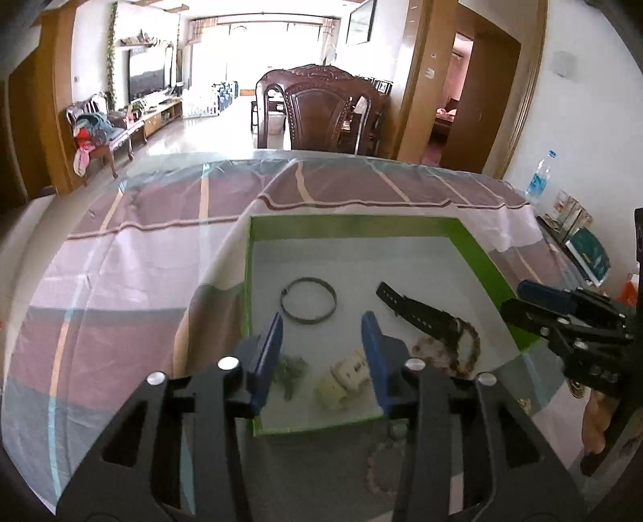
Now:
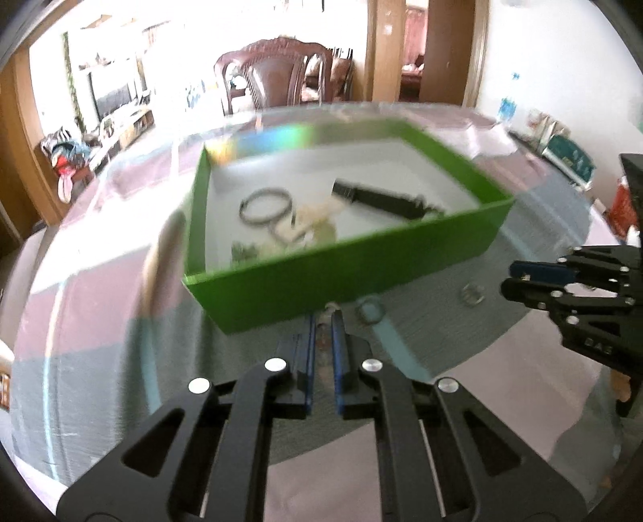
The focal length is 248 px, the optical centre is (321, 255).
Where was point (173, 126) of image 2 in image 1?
[199, 126]
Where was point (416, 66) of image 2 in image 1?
[447, 110]
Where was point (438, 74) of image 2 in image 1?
[469, 124]
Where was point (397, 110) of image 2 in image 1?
[437, 179]
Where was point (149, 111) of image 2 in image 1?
[178, 103]
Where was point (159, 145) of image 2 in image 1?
[188, 164]
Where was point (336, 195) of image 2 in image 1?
[381, 299]
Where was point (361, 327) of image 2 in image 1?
[389, 444]
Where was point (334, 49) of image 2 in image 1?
[373, 80]
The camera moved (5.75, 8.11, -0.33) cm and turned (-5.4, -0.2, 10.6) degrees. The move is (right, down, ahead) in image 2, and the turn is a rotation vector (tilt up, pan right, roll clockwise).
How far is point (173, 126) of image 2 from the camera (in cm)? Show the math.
Match in image 1: (199, 126)
Lens distortion: too large to triangulate
Estimated depth ≈ 306.2 cm
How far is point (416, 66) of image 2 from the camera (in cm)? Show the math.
Match in image 1: (447, 110)
Lens distortion: too large to triangulate
Estimated depth ≈ 403.6 cm
